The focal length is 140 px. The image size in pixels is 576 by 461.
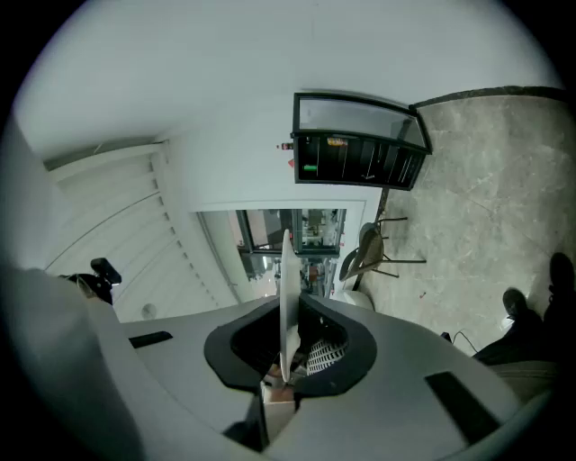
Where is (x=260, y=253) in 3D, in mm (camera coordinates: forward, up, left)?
(2088, -382, 516)

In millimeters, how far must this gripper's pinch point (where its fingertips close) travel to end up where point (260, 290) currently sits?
2865

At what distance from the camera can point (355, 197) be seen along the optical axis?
1335mm

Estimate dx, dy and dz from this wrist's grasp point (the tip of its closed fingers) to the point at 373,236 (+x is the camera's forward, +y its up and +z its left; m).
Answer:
(0.791, 0.002, -0.580)

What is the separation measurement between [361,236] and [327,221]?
27.33 inches

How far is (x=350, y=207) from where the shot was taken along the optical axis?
1.39 meters

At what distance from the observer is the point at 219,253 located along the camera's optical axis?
7.028 ft

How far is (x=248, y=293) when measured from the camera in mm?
2649

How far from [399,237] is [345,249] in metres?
0.74

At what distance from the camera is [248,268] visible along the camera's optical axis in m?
2.31

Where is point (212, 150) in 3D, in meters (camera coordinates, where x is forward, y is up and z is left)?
(1.140, 0.789, 0.809)

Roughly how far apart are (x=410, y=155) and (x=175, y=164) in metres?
2.33

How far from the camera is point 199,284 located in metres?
2.10

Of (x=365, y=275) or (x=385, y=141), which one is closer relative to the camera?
(x=385, y=141)

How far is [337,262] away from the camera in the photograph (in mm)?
2074

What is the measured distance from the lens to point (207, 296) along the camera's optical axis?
2255 mm

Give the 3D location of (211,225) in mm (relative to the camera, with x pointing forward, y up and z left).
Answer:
(1881, 56, 1234)

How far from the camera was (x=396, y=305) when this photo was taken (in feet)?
3.45

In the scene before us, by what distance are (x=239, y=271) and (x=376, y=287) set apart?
218.7 cm

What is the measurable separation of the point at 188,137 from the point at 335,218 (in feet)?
6.69

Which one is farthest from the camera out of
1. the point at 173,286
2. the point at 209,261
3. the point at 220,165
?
the point at 209,261

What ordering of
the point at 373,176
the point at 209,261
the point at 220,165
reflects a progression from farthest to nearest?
1. the point at 209,261
2. the point at 220,165
3. the point at 373,176

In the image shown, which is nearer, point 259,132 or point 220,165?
point 259,132

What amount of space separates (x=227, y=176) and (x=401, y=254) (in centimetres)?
189.7

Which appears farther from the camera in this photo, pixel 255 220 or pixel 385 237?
pixel 255 220

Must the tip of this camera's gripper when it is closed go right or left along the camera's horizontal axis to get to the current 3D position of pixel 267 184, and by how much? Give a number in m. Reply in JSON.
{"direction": "left", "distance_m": 0.248}

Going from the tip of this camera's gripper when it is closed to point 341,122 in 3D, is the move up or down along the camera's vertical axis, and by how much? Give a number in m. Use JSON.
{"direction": "up", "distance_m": 0.797}
